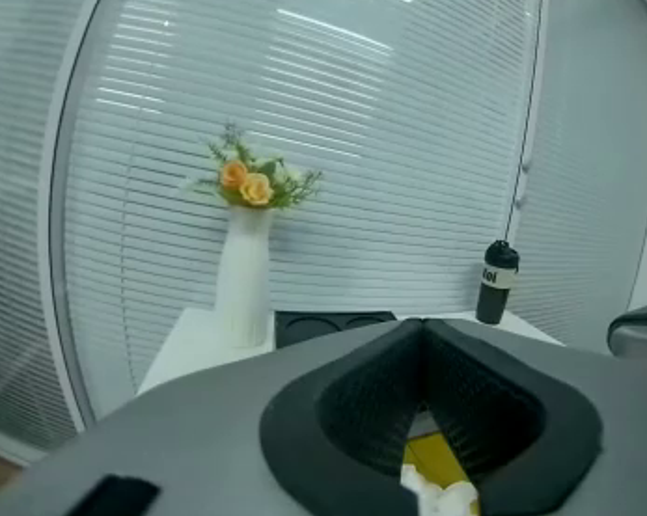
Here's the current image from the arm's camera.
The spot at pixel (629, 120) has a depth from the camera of 61.6 cm.
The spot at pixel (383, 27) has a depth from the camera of 47.2 cm.
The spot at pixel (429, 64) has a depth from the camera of 50.8 cm.
